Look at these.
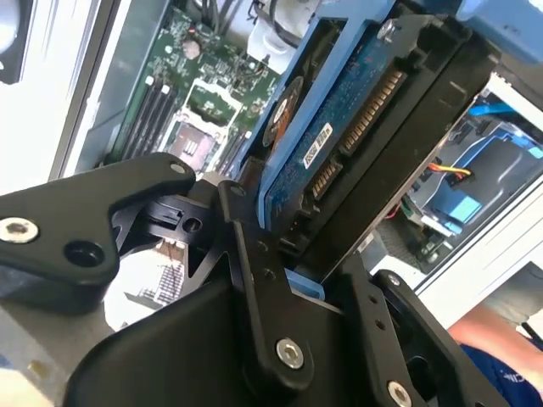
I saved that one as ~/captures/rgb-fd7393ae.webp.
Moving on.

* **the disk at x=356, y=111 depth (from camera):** 9 centimeters
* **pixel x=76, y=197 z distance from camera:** 8 centimeters
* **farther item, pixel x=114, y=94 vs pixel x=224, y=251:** pixel x=114, y=94
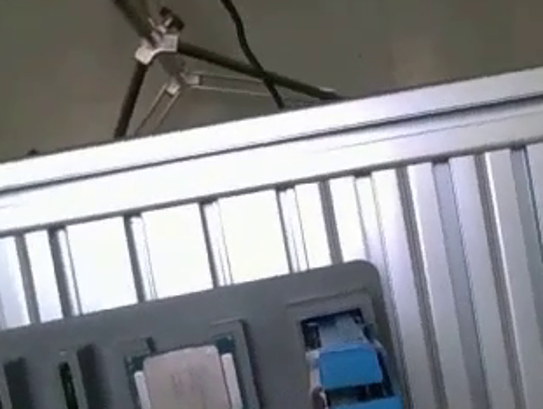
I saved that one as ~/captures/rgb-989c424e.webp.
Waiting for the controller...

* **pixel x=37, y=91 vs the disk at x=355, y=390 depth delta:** 102 centimeters
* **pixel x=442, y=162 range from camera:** 35 centimeters
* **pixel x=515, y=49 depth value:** 117 centimeters
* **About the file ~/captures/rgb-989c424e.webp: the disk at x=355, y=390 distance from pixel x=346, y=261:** 15 centimeters
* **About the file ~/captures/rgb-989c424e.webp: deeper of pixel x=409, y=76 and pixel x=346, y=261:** pixel x=409, y=76
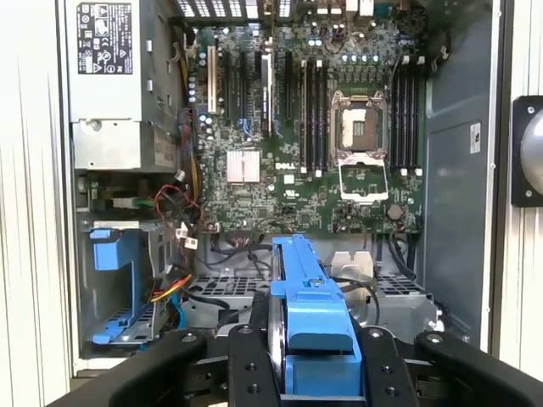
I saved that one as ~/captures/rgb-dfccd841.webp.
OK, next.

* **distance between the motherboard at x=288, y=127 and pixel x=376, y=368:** 40 centimeters
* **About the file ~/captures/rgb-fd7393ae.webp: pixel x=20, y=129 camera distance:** 47 centimeters
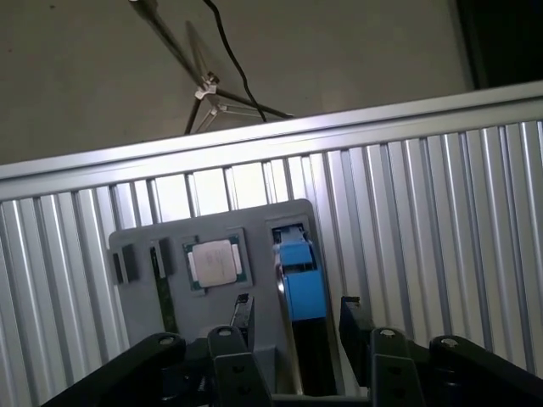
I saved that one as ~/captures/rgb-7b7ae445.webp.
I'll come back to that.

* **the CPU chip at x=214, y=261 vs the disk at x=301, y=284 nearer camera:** the disk
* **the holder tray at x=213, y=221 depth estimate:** 33 centimeters
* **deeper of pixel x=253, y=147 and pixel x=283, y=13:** pixel x=283, y=13
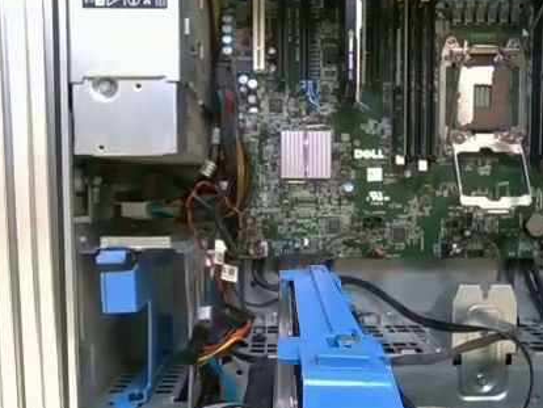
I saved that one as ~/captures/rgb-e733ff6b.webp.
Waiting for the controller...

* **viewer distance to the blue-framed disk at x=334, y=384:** 10 centimeters
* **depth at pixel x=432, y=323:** 40 centimeters
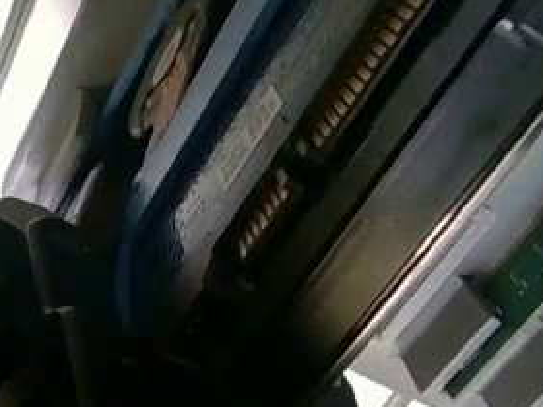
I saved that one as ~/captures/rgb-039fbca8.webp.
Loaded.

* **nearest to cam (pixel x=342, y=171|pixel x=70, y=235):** pixel x=342, y=171
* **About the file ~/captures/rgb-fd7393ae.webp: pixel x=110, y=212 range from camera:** 8 centimeters
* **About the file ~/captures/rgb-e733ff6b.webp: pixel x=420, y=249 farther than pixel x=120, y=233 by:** 12 centimeters
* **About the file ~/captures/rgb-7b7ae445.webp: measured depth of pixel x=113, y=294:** 34 centimeters
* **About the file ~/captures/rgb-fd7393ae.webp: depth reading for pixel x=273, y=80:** 42 centimeters
